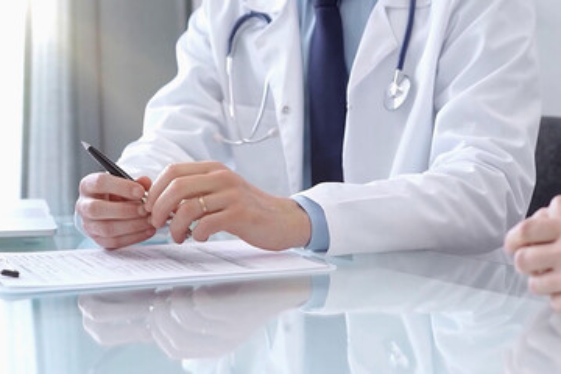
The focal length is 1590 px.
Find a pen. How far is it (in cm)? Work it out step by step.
Pixel: (117, 172)
Edge pixels: (83, 142), (192, 234)
Span in pixels = √((192 - 83)² + (234 - 142)²) = 143 px
Real span ≈ 13.4 cm
Depth = focal length × real span / span in pixels = 1590 × 13.4 / 143 = 149.0 cm
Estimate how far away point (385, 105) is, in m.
1.860
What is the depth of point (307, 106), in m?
1.944
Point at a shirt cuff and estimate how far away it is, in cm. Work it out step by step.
Pixel: (315, 223)
Edge pixels: (306, 197), (323, 250)
Span in pixels = √((323 - 306)² + (250 - 197)²) = 56 px
Real span ≈ 5.3 cm
Depth = focal length × real span / span in pixels = 1590 × 5.3 / 56 = 150.5 cm
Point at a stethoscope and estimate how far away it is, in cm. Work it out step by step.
Pixel: (231, 88)
Edge pixels: (243, 16), (246, 144)
Span in pixels = √((246 - 243)² + (144 - 16)²) = 128 px
Real span ≈ 15.8 cm
Depth = focal length × real span / span in pixels = 1590 × 15.8 / 128 = 196.3 cm
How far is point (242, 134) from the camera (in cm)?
198.7
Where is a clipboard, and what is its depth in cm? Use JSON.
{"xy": [130, 268], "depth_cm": 136.9}
